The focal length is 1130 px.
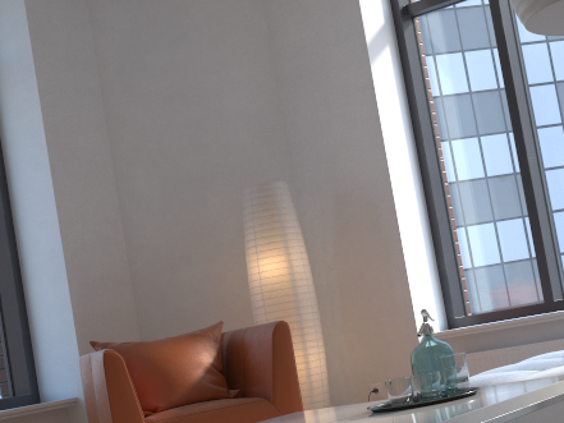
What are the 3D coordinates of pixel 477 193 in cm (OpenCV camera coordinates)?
(112, -10, 642)

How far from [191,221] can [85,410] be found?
1210mm

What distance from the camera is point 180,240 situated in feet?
21.4

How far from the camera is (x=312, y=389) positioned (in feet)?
19.6

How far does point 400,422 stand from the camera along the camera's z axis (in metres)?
2.69

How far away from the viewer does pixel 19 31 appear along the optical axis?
629 cm

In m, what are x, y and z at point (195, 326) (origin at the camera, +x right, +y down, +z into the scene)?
(-0.48, 0.65, 6.45)

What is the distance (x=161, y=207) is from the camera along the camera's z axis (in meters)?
6.52

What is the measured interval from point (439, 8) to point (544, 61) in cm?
75

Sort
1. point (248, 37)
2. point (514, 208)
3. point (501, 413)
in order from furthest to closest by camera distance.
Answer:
point (248, 37), point (514, 208), point (501, 413)

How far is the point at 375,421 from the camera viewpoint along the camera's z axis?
9.41 ft

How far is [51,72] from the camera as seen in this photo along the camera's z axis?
6313mm

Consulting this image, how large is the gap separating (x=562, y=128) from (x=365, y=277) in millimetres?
1372

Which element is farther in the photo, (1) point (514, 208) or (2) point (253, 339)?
(1) point (514, 208)

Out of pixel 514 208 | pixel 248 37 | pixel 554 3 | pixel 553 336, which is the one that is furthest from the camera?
pixel 248 37

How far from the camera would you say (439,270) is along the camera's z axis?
6.43 metres

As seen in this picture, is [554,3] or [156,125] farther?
[156,125]

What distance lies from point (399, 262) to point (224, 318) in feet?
3.46

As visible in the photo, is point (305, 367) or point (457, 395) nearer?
point (457, 395)

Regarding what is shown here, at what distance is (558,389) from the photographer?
3021mm

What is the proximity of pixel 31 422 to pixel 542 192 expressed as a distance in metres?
2.95

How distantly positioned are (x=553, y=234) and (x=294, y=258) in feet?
4.69

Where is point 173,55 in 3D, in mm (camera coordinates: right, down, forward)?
(-613, -891, 6651)
